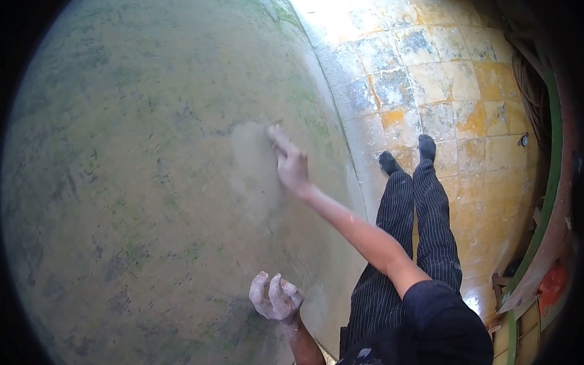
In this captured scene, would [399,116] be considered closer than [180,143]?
No

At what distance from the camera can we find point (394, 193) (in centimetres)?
83.2

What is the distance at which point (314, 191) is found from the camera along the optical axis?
0.392 metres

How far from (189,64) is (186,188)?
0.698ft

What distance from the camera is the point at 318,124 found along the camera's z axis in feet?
2.153

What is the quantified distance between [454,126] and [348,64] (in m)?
0.617

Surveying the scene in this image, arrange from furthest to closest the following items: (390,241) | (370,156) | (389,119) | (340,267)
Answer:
1. (370,156)
2. (389,119)
3. (340,267)
4. (390,241)

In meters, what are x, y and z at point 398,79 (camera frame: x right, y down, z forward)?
(0.500, -0.499, 0.711)

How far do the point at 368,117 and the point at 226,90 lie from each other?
0.772 meters

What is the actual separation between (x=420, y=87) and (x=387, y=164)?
448mm

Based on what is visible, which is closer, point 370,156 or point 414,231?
point 414,231

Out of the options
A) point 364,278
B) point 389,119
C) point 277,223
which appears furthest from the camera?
point 389,119

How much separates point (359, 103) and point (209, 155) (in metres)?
0.832

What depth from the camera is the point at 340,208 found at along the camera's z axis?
37.2 centimetres

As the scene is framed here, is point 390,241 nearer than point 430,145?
Yes

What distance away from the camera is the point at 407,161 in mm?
887

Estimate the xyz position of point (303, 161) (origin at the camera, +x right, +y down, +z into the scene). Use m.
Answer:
(0.023, -0.044, 0.397)

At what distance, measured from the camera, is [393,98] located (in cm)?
76.9

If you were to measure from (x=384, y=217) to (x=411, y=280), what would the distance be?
1.919ft

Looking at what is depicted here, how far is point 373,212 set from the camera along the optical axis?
1.103 m

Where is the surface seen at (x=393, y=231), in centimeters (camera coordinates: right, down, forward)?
(40.4, 18.8, 66.5)

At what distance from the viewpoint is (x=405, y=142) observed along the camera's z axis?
0.845 m

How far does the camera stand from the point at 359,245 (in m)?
0.349
